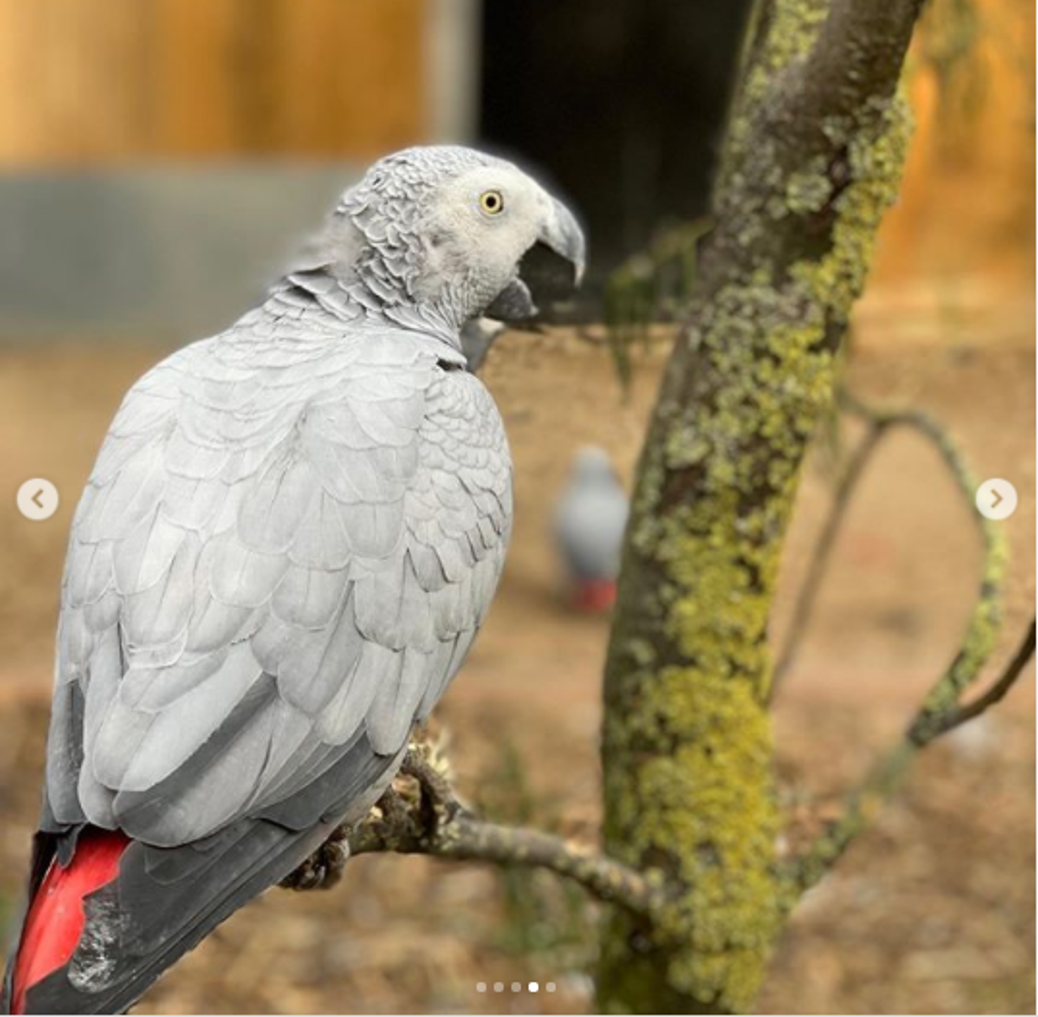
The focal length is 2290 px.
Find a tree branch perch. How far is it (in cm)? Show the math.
Location: (483, 840)
Edge pixels: (375, 809), (660, 894)
Size in the image = √((660 - 375)² + (894 - 809)²) = 297 px
True size ≈ 8.0 cm
Distance = focal length × true size / size in the image = 2290 × 8.0 / 297 = 61.7 cm
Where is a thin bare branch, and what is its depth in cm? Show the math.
Location: (952, 678)
Edge pixels: (793, 902), (963, 458)
Size in the image = √((963 - 793)² + (902 - 458)²) = 475 px
True size ≈ 14.6 cm
Distance = focal length × true size / size in the image = 2290 × 14.6 / 475 = 70.4 cm
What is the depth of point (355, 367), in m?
0.58
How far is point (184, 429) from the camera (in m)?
0.56
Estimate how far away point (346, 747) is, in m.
0.55
